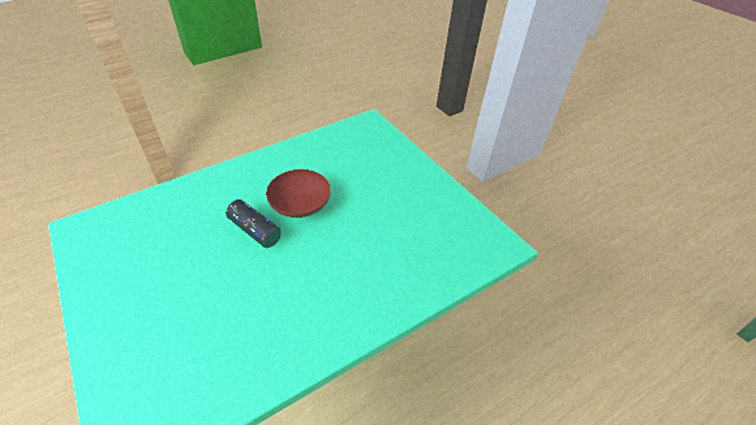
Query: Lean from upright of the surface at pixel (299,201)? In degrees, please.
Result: 90°
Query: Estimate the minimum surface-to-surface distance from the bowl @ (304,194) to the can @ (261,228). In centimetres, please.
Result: 2.8 cm
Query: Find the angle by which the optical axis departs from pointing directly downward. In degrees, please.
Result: 43°
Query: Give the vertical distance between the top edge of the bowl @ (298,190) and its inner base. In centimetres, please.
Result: 4.2 cm
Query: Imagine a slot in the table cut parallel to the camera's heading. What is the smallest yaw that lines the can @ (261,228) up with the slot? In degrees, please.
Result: 53°
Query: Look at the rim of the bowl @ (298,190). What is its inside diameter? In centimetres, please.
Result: 14.6 cm
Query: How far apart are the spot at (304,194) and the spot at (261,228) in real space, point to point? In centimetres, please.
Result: 17.6 cm
